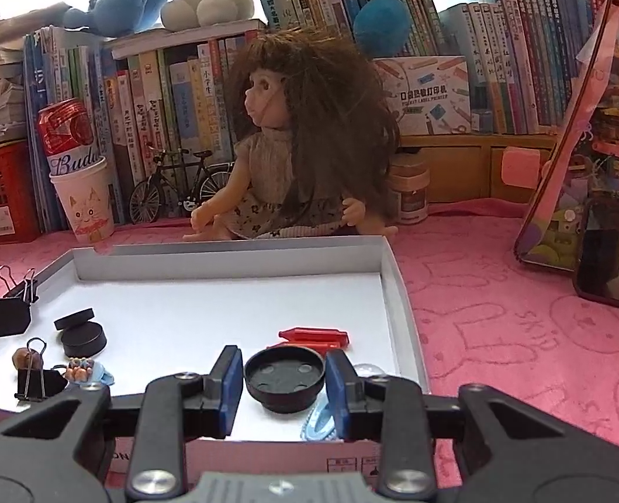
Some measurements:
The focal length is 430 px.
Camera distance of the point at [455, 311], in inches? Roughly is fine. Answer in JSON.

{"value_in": 12}

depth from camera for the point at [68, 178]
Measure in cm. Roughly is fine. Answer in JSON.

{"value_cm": 46}

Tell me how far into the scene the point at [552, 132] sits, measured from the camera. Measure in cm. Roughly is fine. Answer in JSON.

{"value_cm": 50}

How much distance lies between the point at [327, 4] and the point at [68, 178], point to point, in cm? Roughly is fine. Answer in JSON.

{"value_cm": 39}

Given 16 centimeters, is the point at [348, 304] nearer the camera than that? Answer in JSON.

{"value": false}

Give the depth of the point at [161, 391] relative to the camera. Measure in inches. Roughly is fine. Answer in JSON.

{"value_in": 3}

